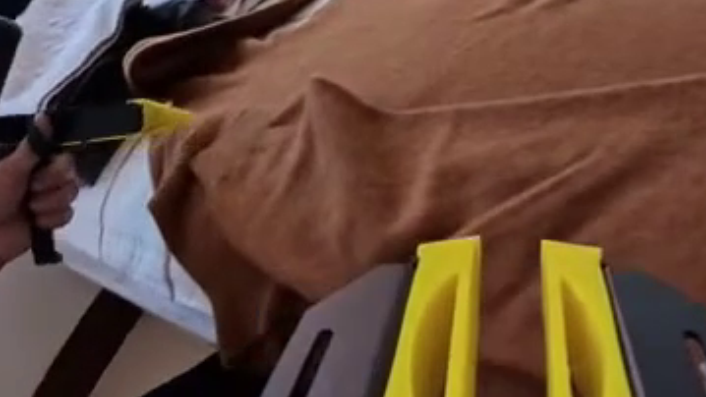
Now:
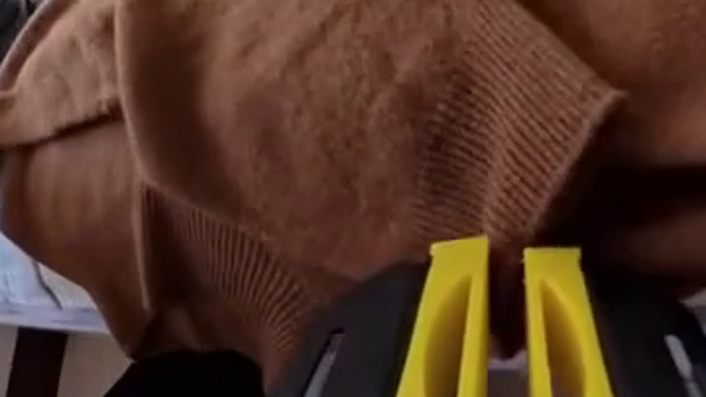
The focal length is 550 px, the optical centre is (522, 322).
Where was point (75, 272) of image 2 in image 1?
[204, 279]
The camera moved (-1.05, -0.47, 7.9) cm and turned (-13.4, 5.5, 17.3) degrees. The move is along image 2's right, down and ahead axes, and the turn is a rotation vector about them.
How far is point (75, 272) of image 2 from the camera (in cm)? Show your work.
In image 1: (204, 279)
Lens distortion: too large to triangulate
Depth by eye ≈ 29.4 cm
